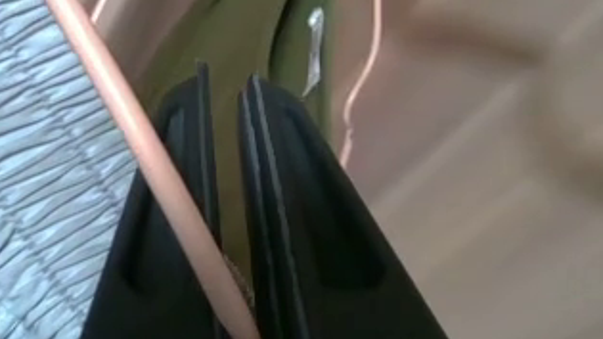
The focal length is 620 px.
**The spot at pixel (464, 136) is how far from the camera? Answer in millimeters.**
669 millimetres

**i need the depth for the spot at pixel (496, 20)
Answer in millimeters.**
586 millimetres

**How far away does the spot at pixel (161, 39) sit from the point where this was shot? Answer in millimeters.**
681 millimetres

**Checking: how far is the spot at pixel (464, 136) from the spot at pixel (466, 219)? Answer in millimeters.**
106 millimetres

